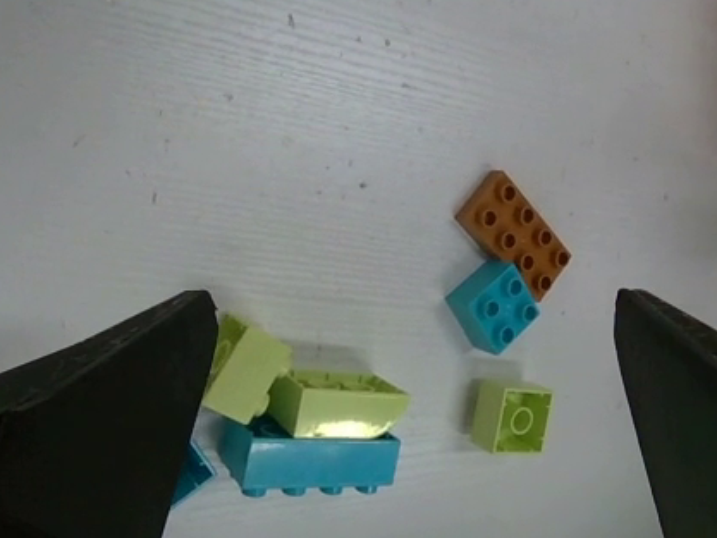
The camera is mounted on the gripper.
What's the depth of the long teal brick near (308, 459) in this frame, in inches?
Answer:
The depth is 10.3 inches.
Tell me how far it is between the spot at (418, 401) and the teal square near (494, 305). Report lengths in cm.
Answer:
I'd say 5.8 centimeters.
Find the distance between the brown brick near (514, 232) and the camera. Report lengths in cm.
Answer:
31.7 centimeters.
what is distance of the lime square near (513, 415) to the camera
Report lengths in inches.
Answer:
About 12.4 inches from the camera.
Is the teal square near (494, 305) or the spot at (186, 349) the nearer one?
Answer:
The nearer one is the spot at (186, 349).
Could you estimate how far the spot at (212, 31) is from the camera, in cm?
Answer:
25.6 centimeters from the camera.
